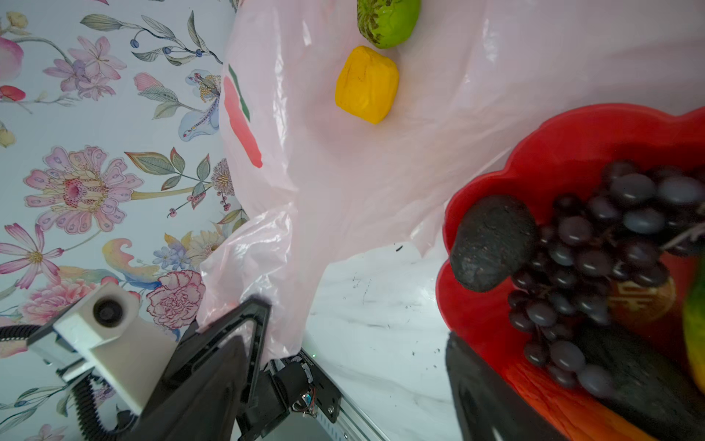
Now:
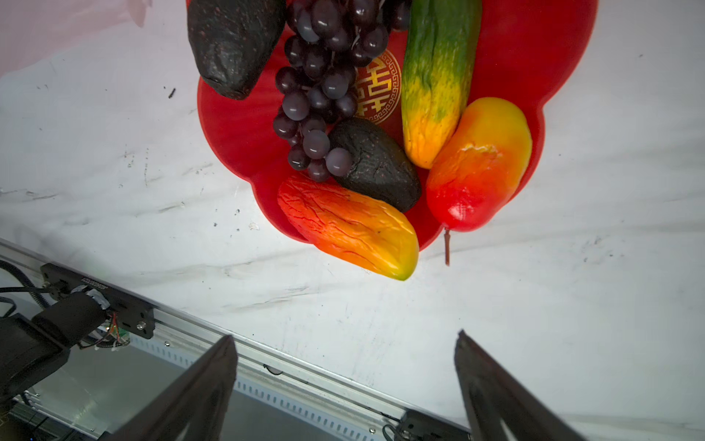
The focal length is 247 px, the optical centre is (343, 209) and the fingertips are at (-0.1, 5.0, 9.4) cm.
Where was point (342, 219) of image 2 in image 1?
out of view
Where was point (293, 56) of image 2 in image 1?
[536, 265]
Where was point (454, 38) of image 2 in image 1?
out of view
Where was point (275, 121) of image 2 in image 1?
[511, 314]
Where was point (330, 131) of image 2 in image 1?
[572, 327]
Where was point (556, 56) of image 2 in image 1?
out of view
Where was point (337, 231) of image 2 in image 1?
out of view
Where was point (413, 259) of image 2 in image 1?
out of view
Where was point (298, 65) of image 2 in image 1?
[540, 270]
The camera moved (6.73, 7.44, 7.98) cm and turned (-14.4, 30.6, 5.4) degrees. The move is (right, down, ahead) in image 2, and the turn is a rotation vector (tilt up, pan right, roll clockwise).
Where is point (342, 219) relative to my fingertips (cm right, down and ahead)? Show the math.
Same point in image 1: out of view, so can't triangulate
Depth by eye ≈ 17.2 cm
Right of the camera = (x - centre x) * depth / focal length = (342 - 343) * 17.2 / 247 = -0.1 cm
Down from the camera = (y - centre y) * depth / focal length = (219 - 209) * 17.2 / 247 = 0.7 cm
From the fingertips = (right, down, depth) - fingertips = (-0.1, 0.7, 17.2) - (-0.1, 5.0, 9.4) = (0.0, -4.3, 7.8) cm
Is that point where the fingertips would close? no
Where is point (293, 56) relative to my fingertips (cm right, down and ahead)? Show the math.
Same point in image 1: (536, 265)
Lens distortion: small, but non-square pixels can throw off triangulation
Depth by eye ≈ 17.0 cm
Right of the camera ≈ -3.4 cm
Down from the camera ≈ -9.8 cm
From the fingertips = (right, down, depth) - fingertips = (-3.4, -9.8, 17.0) - (-0.1, 5.0, 9.4) = (-3.3, -14.8, 7.6) cm
Is that point where the fingertips would close? no
